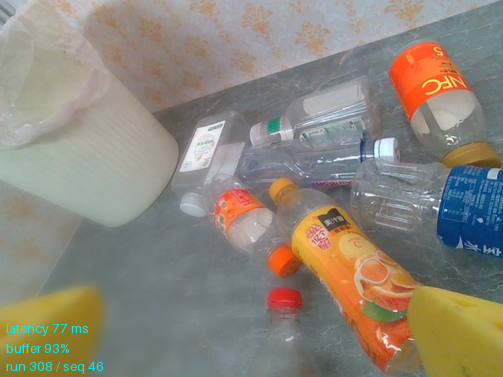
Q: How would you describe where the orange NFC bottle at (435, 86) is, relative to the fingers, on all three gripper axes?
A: Right 16.7 centimeters, then up 3.2 centimeters, then forward 22.7 centimeters.
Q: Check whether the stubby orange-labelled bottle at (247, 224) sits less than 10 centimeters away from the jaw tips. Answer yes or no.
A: No.
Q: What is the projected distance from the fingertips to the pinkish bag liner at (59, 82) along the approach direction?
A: 33.6 centimeters.
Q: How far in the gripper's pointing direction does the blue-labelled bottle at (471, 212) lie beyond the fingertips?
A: 11.1 centimeters.
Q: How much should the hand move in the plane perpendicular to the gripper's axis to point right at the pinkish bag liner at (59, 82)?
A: Left 24.9 centimeters, then up 2.1 centimeters.
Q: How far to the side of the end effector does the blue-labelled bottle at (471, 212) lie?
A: Right 14.9 centimeters.
